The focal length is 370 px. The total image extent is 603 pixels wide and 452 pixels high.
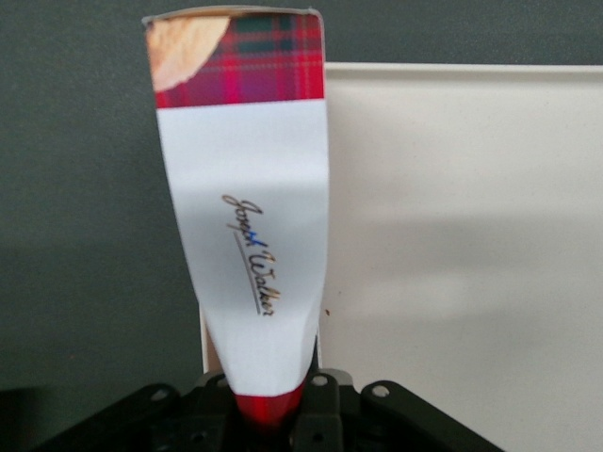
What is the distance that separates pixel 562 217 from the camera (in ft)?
0.664

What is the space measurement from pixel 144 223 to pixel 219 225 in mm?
118

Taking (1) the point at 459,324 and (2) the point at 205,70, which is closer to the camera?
(2) the point at 205,70

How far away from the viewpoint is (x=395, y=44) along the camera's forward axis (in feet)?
0.600

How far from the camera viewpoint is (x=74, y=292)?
0.653 ft

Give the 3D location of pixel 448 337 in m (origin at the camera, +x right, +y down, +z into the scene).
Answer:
(0.084, 0.062, 0.210)

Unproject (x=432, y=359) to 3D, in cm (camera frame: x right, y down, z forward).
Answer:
(7.5, 7.5, 21.2)

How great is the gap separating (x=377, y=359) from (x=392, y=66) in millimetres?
159

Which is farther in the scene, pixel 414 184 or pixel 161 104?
pixel 414 184

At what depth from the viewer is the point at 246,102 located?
86 mm

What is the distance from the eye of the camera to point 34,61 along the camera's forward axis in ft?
0.581

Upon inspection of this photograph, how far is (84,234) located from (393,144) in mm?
170

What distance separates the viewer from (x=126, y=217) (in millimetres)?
193

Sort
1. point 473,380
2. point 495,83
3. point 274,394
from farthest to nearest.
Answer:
point 473,380, point 495,83, point 274,394

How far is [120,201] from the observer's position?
0.191 meters

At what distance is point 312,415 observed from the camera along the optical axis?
92mm

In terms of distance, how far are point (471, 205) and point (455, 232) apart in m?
0.017

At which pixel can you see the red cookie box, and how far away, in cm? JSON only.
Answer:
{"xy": [252, 244], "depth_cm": 9.6}
